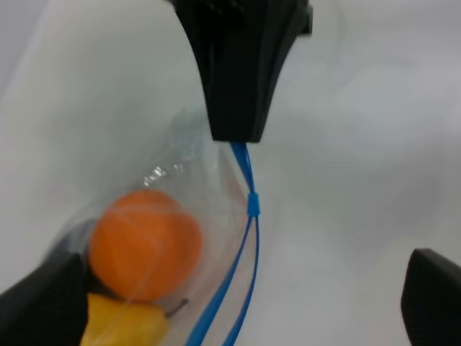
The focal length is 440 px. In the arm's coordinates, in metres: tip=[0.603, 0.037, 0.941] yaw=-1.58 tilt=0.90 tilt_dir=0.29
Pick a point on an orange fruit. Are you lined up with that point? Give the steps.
Orange fruit: at (145, 246)
Spot straight below the gripper: (344, 340)
Gap right in the image ≈ -0.121 m
Gap up in the image ≈ 0.061 m
Image right, in the arm's axes = (cos(yaw), sin(yaw)) = (cos(-1.58), sin(-1.58)) = (-0.009, -1.000)
Image up, in the arm's axes = (-sin(yaw), cos(yaw)) = (1.000, -0.009)
Move = gap right × image right + gap up × image up = -0.121 × (-0.009, -1.000) + 0.061 × (1.000, -0.009) = (0.062, 0.120) m
New position = tip + move = (0.603, 0.037) + (0.062, 0.120) = (0.665, 0.157) m
Length of the move = √(0.062² + 0.120²) = 0.135 m
Lined up (within 0.02 m)? 0.135 ≥ 0.02, so no
